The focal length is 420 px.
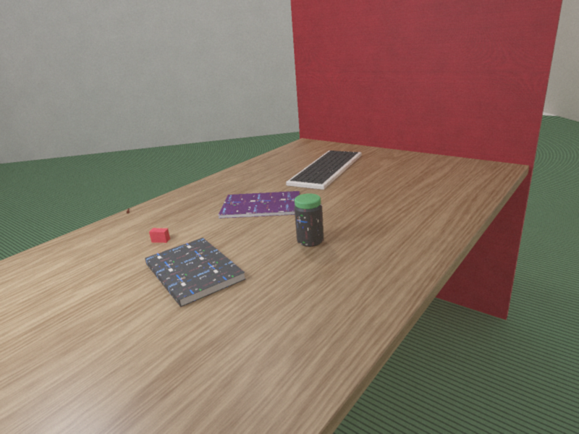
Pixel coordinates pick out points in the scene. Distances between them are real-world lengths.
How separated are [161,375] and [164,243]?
452 millimetres

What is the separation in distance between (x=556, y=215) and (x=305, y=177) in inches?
68.38

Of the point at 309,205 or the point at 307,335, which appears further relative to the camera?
the point at 309,205

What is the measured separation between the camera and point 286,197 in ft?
4.037

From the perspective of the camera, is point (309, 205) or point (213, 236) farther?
point (213, 236)

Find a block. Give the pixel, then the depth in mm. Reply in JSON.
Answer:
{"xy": [159, 235], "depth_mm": 1038}

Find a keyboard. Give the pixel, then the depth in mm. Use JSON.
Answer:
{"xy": [324, 170], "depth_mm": 1400}

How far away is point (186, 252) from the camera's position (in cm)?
95.4

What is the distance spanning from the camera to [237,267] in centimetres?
87.7

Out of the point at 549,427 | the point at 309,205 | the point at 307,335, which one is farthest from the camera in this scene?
the point at 549,427

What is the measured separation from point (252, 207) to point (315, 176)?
0.885 feet

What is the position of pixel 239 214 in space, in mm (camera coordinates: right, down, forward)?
(-135, -7, 1148)

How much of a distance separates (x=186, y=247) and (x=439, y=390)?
0.922 metres

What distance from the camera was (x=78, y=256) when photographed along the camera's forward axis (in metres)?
1.015

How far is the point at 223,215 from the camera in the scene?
1.151 m

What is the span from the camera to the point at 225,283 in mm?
841

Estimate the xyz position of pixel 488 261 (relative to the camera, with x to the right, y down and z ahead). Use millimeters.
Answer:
(733, 164, 1546)

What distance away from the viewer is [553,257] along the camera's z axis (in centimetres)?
195.6

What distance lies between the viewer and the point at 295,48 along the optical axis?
1720mm

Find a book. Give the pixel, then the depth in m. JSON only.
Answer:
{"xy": [259, 205], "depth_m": 1.192}
